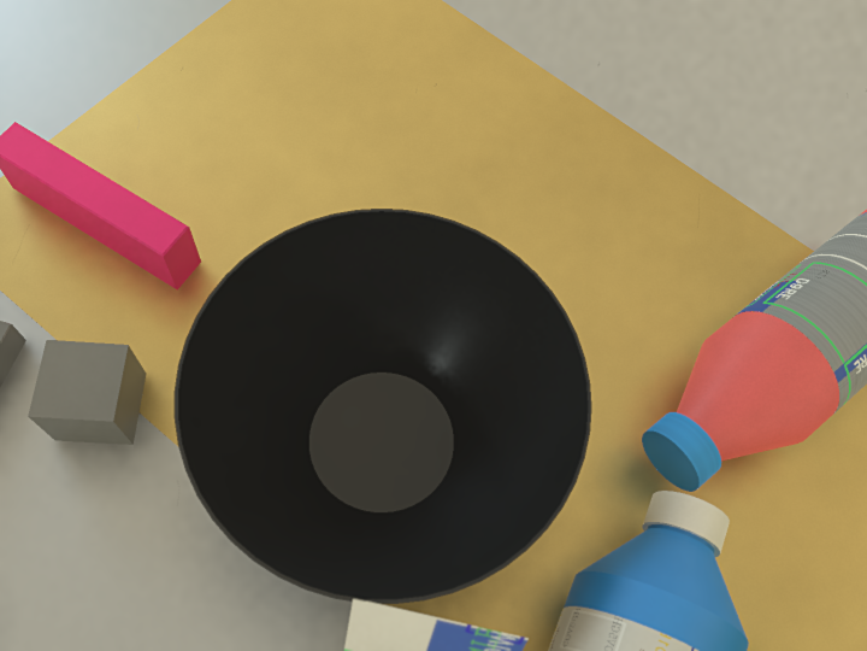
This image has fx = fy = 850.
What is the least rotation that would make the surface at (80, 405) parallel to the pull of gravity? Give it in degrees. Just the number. 90
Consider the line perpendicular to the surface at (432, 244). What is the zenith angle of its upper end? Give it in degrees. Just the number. 70
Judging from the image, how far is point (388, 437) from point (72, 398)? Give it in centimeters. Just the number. 13
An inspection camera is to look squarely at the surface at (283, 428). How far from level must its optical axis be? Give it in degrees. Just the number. 43
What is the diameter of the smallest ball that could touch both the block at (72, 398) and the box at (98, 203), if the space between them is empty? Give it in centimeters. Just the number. 4
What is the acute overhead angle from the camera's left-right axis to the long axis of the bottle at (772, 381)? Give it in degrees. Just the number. 39
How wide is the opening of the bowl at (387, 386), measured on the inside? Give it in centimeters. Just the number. 14
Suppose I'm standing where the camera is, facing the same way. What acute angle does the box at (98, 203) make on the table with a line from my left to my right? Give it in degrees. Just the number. 31
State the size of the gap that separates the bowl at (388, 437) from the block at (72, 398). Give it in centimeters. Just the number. 4
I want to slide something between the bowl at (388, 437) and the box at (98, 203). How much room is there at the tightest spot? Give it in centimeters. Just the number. 5
